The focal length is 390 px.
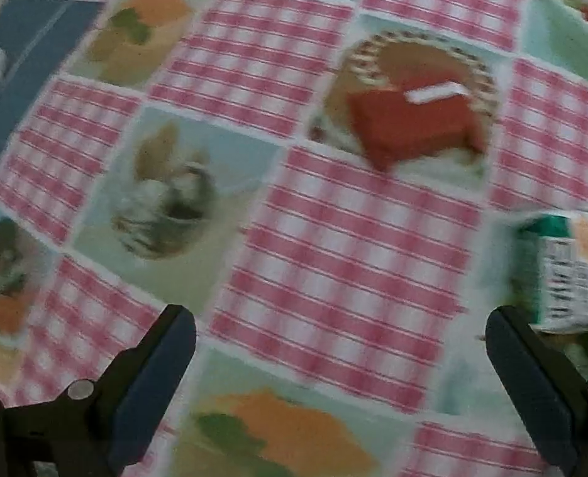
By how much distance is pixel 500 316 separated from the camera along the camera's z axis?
96 millimetres

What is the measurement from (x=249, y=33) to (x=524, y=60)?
0.208 metres

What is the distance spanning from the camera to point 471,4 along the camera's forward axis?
0.760 feet

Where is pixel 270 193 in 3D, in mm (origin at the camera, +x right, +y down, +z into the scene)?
(-14, -26, 227)

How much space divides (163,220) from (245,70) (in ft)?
0.393

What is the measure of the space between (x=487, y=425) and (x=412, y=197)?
137 millimetres

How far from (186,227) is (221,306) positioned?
53 mm

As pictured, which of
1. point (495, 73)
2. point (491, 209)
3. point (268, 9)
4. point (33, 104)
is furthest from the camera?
point (33, 104)

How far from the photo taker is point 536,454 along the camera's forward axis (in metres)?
0.160

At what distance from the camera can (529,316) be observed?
167 millimetres

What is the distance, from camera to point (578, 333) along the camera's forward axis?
17.4cm

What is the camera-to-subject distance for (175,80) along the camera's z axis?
10.38 inches

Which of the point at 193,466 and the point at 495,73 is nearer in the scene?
the point at 193,466

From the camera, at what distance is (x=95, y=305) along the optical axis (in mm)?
222

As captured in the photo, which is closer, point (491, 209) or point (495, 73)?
point (491, 209)

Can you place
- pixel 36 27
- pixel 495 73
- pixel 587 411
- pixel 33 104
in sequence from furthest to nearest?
pixel 36 27 → pixel 33 104 → pixel 495 73 → pixel 587 411

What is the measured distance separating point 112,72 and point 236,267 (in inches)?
8.08

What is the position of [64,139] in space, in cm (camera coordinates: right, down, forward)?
(-18.8, -7.4, 26.6)

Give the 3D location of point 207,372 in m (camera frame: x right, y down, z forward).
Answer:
(-0.049, 0.074, 0.202)

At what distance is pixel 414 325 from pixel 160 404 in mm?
144

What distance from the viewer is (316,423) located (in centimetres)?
18.6

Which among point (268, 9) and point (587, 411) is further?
point (268, 9)

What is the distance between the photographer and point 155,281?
221 millimetres
